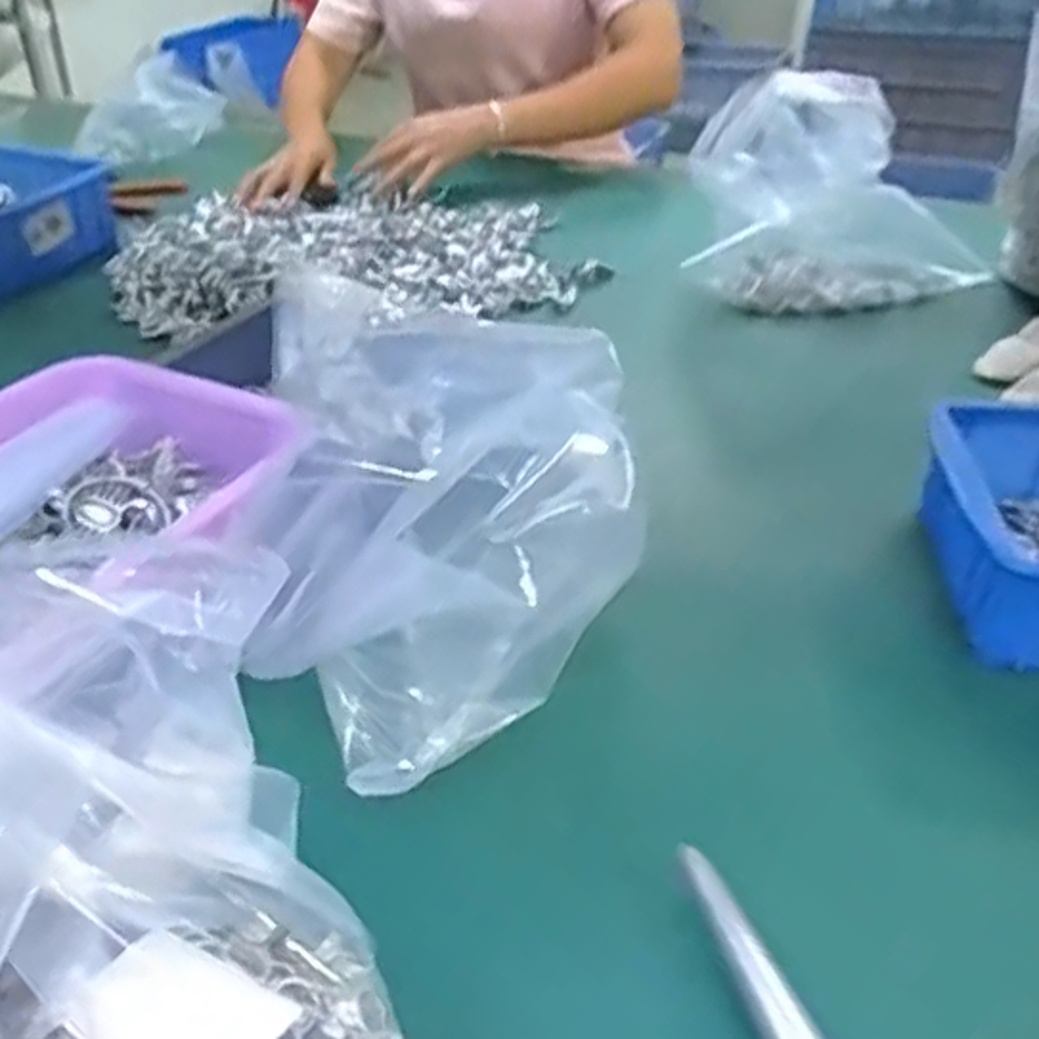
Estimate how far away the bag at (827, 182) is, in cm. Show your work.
Opposite edges: (681, 265), (990, 265)
Physical size ≈ 26.8 cm
Apparent size = 990 - 681 = 309 px
Focal length ≈ 1060 px
Distance = focal length · physical size / apparent size = 1060 · 26.8 / 309 = 91.9 cm
